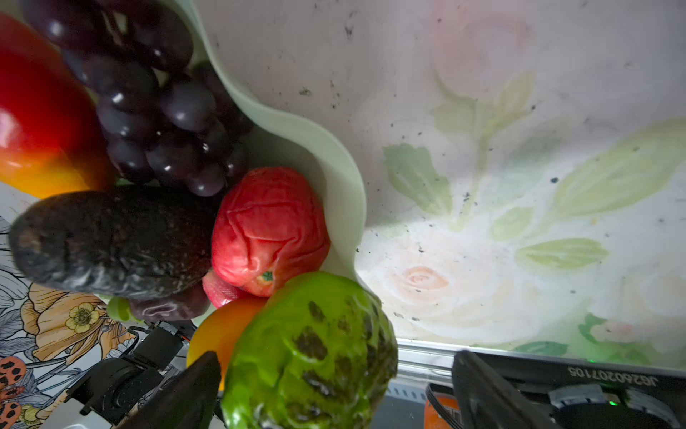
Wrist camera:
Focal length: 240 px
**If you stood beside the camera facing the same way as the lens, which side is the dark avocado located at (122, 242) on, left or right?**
left

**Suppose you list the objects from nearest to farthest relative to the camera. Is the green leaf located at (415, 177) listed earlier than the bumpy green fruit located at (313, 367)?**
no

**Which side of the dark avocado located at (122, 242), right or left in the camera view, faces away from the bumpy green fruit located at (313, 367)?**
left

